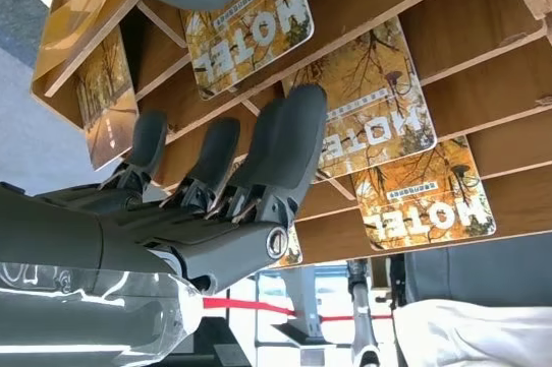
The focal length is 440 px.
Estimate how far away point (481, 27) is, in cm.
13.2
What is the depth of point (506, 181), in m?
0.187
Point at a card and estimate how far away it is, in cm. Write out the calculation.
Position in the image: (421, 193)
Opposite edges: (364, 221), (481, 183)
Size in pixels = √((481 − 364)² + (221 − 183)²) = 123 px
Actual size ≈ 5.3 cm
Distance from the camera = focal length × actual size ÷ size in pixels = 440 × 5.3 ÷ 123 = 19.0 cm
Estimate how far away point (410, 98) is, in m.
0.144
